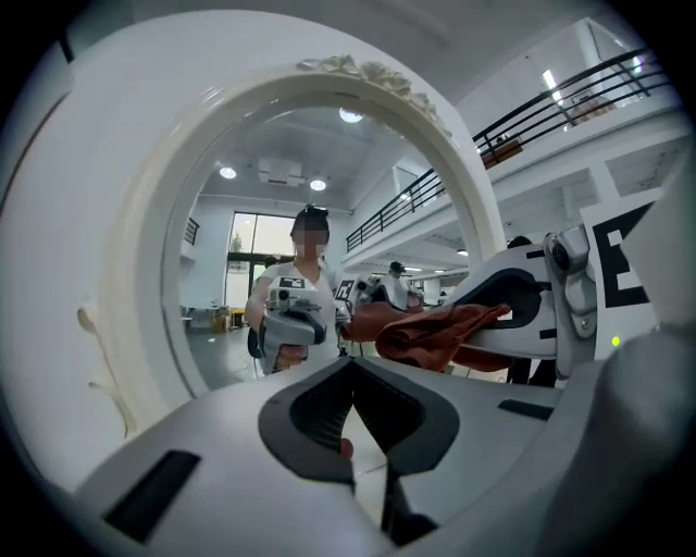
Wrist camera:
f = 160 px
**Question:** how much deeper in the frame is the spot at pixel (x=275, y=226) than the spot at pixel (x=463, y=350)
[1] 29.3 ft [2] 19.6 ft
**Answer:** 2

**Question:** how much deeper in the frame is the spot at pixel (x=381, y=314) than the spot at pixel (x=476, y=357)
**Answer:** 0.3 ft

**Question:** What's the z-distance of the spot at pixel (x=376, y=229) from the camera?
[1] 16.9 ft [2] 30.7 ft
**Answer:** 1

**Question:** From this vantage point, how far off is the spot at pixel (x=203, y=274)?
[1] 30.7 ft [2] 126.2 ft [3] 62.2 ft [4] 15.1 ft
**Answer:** 4

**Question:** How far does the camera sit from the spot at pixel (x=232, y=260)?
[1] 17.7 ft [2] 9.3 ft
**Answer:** 1

